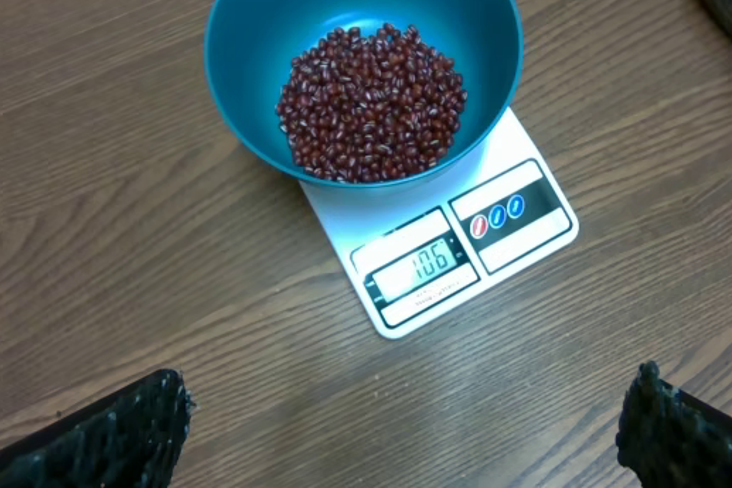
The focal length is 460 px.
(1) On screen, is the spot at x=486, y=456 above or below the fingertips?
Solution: The spot at x=486, y=456 appears below the fingertips in the frame.
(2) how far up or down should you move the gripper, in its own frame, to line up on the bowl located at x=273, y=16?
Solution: The gripper's vertical error to the bowl located at x=273, y=16, expressed in its own frame, is 0.069 m up.
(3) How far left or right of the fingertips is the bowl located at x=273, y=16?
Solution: Something like 0.086 m left.
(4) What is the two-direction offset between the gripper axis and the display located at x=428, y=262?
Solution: Move the gripper 0.010 m right and 0.075 m down.
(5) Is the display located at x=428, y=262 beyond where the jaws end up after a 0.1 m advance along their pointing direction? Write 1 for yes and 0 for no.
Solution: 1
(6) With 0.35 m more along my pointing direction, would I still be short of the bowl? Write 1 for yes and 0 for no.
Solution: 0
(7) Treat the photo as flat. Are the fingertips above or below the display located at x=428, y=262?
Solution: The fingertips appear below the display located at x=428, y=262 in the photo.
